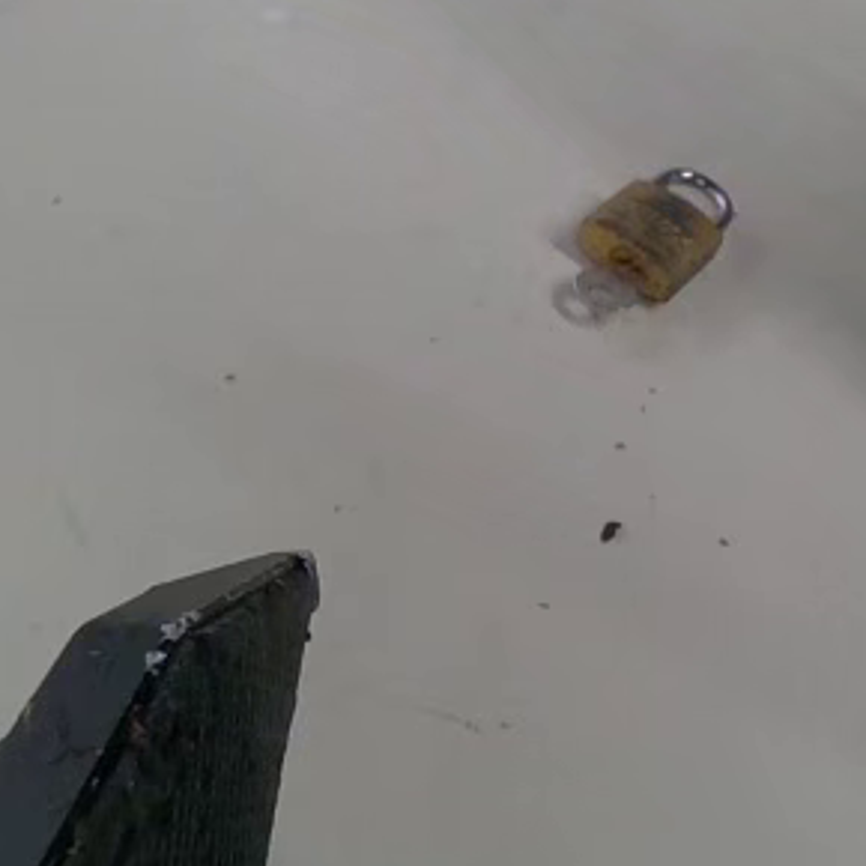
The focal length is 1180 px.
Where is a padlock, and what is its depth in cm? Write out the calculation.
Location: (655, 237)
Endpoints: (622, 192), (700, 270)
Size in the image = sqrt((700 - 622)^2 + (270 - 192)^2) = 110 px
Actual size ≈ 2.3 cm
Depth = focal length * actual size / size in the image = 1180 * 2.3 / 110 = 24.7 cm
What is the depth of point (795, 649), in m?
0.195
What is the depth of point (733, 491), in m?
0.213
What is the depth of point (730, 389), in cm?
22.7
